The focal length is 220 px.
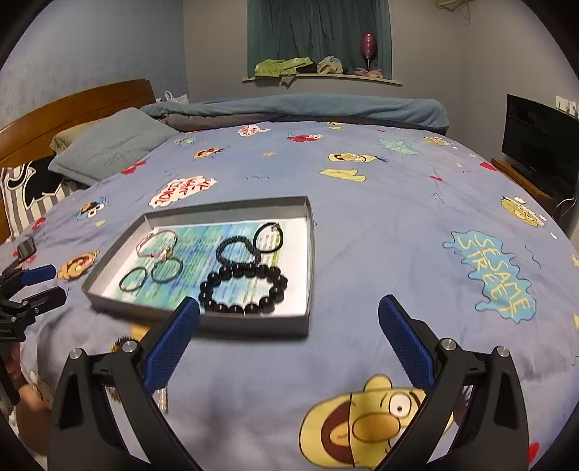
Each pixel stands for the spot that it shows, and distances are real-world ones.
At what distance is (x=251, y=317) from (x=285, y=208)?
0.19 m

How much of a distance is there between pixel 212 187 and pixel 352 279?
1.200 ft

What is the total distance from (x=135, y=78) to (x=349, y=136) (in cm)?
175.3

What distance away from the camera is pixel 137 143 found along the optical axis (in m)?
0.82

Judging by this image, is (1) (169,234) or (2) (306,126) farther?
(2) (306,126)

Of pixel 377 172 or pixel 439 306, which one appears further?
pixel 377 172

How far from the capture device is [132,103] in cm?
113.8

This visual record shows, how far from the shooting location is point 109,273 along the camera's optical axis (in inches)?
9.92

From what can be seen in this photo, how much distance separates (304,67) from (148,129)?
1.66 m

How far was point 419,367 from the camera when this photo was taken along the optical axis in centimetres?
6.2

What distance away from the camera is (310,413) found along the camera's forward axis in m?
0.13

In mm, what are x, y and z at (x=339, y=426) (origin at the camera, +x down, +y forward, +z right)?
(142, 119, 40)

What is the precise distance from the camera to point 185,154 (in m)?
0.74

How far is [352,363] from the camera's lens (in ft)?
0.49

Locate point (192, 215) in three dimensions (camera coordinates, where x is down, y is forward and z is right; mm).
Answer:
(-36, 336, -151)

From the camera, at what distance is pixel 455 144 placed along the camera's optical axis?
2.317 ft

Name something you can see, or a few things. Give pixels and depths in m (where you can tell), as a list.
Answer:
- blue cartoon-print bedcover [397, 225]: 0.292 m
- grey tray [310, 253]
- grey pillow [108, 145]: 0.697 m
- big black bead bracelet [245, 287]
